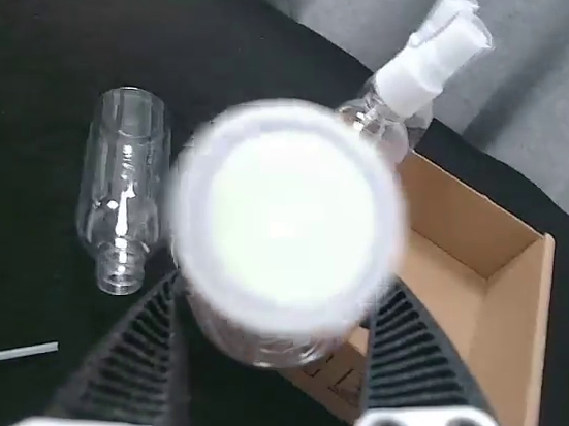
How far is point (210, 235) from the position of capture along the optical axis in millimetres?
78

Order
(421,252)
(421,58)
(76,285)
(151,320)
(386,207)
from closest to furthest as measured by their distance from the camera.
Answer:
1. (386,207)
2. (151,320)
3. (421,58)
4. (76,285)
5. (421,252)

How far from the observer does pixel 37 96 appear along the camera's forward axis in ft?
0.92

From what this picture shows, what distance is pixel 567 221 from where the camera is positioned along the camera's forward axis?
384 millimetres

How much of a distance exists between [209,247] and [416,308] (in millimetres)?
55

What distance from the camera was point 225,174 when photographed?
0.264 ft

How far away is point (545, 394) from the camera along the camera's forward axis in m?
0.26

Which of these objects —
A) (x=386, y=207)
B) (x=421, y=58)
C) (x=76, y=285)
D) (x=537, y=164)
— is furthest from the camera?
(x=537, y=164)

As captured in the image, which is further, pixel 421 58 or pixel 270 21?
pixel 270 21

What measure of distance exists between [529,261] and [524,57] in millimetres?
231

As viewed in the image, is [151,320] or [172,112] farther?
[172,112]

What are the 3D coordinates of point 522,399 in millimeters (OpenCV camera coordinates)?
(92, 72, 181)

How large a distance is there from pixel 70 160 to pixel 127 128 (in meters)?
0.05

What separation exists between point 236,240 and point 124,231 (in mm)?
136

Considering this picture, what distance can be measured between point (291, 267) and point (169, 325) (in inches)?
1.65

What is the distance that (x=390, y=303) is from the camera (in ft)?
0.36

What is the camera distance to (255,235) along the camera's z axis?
0.08 m

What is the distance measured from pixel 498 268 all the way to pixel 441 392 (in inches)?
9.21

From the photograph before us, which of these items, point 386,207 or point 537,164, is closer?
point 386,207

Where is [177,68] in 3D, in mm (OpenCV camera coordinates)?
(-79, -106, 347)

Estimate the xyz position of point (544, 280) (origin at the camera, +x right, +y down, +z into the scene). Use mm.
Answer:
(131, 34, 236)

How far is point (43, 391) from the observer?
0.18 meters

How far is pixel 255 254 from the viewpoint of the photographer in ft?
0.26
